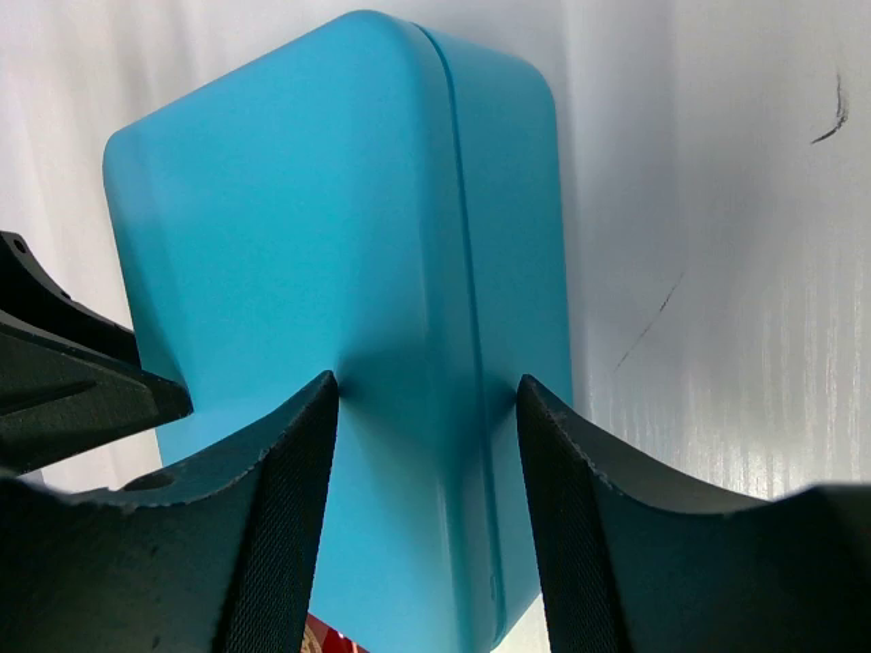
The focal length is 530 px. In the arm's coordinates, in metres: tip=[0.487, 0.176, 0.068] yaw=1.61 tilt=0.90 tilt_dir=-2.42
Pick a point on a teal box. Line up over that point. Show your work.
Teal box: at (343, 207)
Going straight down, the gripper lands at: (427, 390)
Offset right in the image ≈ -0.015 m
Offset up in the image ≈ 0.050 m
Image right, in the arm's axes = (cos(yaw), sin(yaw)) = (cos(1.61), sin(1.61)) = (-0.039, 0.999)
Image up, in the arm's axes = (-sin(yaw), cos(yaw)) = (-0.999, -0.039)
Move = offset right * image right + offset up * image up = -0.015 * (-0.039, 0.999) + 0.050 * (-0.999, -0.039) = (-0.049, -0.017) m
New position = tip + move = (0.487, 0.176) + (-0.049, -0.017) = (0.438, 0.159) m
Length of the move = sqrt((-0.049)^2 + (-0.017)^2) = 0.052 m
Lined up before the move (within 0.02 m)? 0.052 >= 0.02, so no
